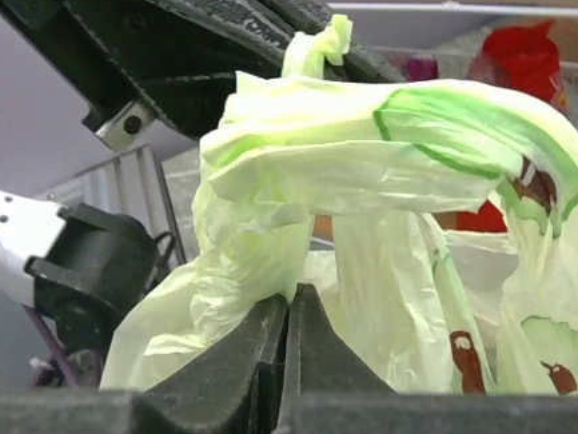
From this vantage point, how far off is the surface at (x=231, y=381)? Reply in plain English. Roughly 8.3 cm.
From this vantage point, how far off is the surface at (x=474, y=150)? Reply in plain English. Roughly 9.9 cm.
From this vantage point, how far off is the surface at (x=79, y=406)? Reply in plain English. Roughly 3.3 cm.
